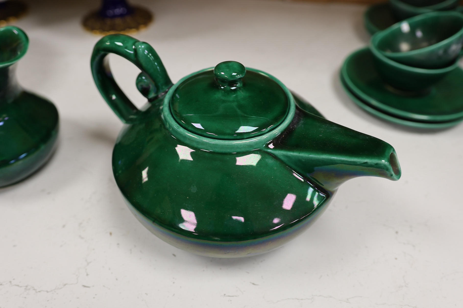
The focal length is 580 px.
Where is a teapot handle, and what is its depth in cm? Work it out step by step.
Location: (137, 59)
Edge pixels: (114, 34), (139, 117)
Apparent size = √((139 − 114)² + (117 − 34)²) = 87 px
Real size ≈ 7.4 cm
Depth = focal length × real size ÷ apparent size = 580 × 7.4 ÷ 87 = 49.3 cm
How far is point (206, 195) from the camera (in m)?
0.422
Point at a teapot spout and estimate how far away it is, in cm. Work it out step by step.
Location: (333, 152)
Edge pixels: (274, 140), (399, 166)
Apparent size = √((399 − 274)² + (166 − 140)²) = 128 px
Real size ≈ 9.5 cm
Depth = focal length × real size ÷ apparent size = 580 × 9.5 ÷ 128 = 43.0 cm
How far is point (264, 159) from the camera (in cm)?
43.0
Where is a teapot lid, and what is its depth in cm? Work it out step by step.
Location: (229, 102)
Edge pixels: (170, 103), (289, 102)
Apparent size = √((289 − 170)² + (103 − 102)²) = 119 px
Real size ≈ 9.2 cm
Depth = focal length × real size ÷ apparent size = 580 × 9.2 ÷ 119 = 44.8 cm
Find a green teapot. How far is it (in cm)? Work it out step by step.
Location: (227, 154)
Edge pixels: (100, 92), (396, 179)
Apparent size = √((396 − 100)² + (179 − 92)²) = 309 px
Real size ≈ 23.2 cm
Depth = focal length × real size ÷ apparent size = 580 × 23.2 ÷ 309 = 43.5 cm
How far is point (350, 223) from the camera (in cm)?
52.5
